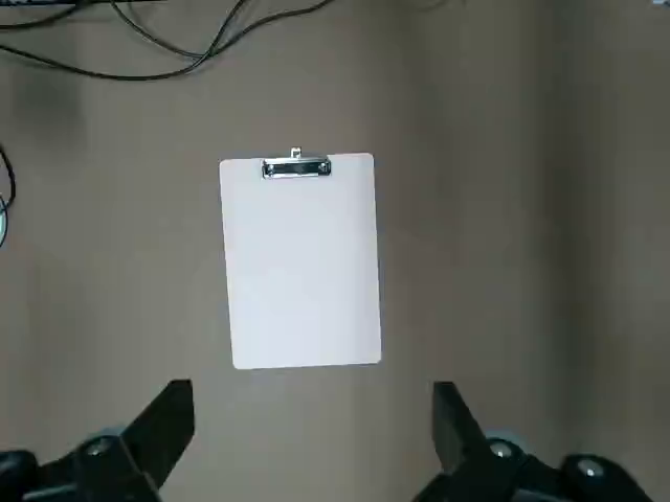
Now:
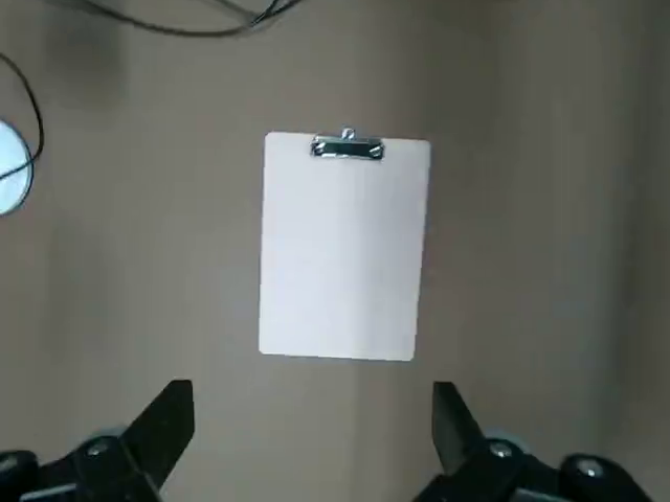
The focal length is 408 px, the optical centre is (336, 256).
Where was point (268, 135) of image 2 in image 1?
[221, 163]
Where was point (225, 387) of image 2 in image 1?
[205, 406]
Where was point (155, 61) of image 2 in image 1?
[111, 107]
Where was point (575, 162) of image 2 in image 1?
[511, 158]
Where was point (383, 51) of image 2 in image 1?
[320, 76]
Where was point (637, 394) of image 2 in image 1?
[602, 373]
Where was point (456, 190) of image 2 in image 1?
[403, 196]
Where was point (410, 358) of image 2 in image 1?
[378, 360]
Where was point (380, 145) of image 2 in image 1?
[326, 162]
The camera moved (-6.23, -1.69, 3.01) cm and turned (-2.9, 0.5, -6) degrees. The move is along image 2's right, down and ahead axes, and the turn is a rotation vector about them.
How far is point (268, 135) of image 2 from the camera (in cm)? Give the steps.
Same point in image 1: (221, 163)
Lens distortion: small
Corrected for the turn = (221, 163) rotated by (2.9, -0.5, 6) degrees = (227, 129)
Shift in x = 227 - 268 = -41 px
Pixels from centre = 227 - 336 = -109 px
Depth = (focal length × move right - pixels from centre × move ahead) / shift = (408 × (-6.23) - (-109) × 3.01) / (-41) = (-2541.84 - (-328.09)) / (-41) = -2213.75 / (-41) = 54.0 cm
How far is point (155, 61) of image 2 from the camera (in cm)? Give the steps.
Same point in image 1: (111, 107)
Lens distortion: small
Corrected for the turn = (111, 107) rotated by (2.9, -0.5, 6) degrees = (120, 59)
Shift in x = 120 - 155 = -35 px
Pixels from centre = 120 - 336 = -216 px
Depth = (focal length × move right - pixels from centre × move ahead) / shift = (408 × (-6.23) - (-216) × 3.01) / (-35) = (-2541.84 - (-650.16)) / (-35) = -1891.68 / (-35) = 54.0 cm
